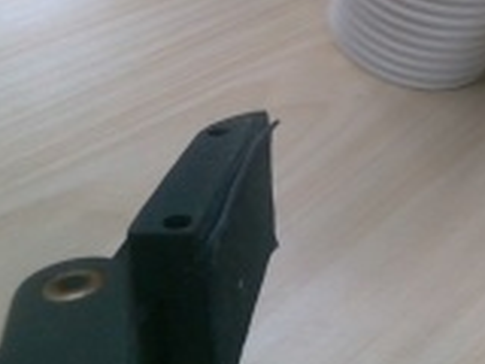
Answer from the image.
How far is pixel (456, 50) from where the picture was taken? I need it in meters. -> around 0.236 m
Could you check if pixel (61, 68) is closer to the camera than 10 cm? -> no
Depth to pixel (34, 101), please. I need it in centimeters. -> around 23.5 cm
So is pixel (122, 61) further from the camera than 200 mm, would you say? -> yes
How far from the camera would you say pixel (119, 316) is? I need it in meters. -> around 0.070 m
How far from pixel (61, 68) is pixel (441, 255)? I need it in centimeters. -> around 14.7 cm
